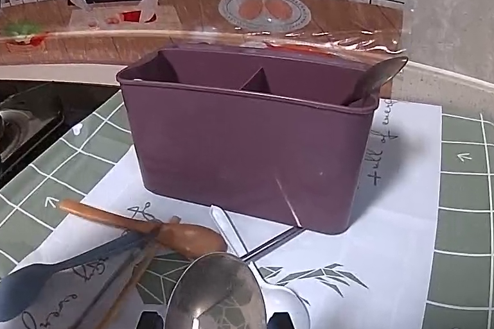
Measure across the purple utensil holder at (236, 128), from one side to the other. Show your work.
Real size ≈ 13.3 cm
Edge pixels: (220, 206), (257, 48)
Size in pixels = √((257 - 220)² + (206 - 48)²) = 162 px
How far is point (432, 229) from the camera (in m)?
0.28
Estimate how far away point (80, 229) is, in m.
0.33
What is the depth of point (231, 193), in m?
0.31
